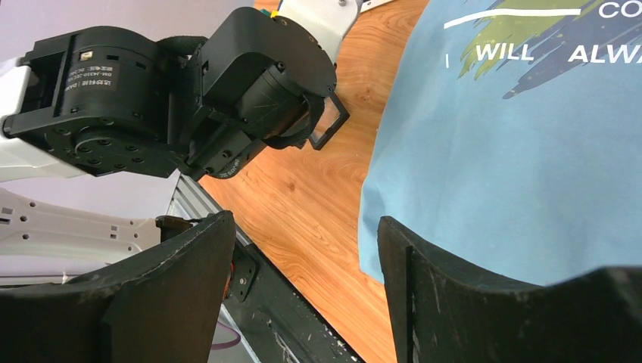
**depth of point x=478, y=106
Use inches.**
10

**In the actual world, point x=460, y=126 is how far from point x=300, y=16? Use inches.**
6

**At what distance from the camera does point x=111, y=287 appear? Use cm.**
6

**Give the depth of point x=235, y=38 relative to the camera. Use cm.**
17

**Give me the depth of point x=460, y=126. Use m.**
0.27

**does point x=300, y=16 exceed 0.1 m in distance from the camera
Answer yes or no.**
yes

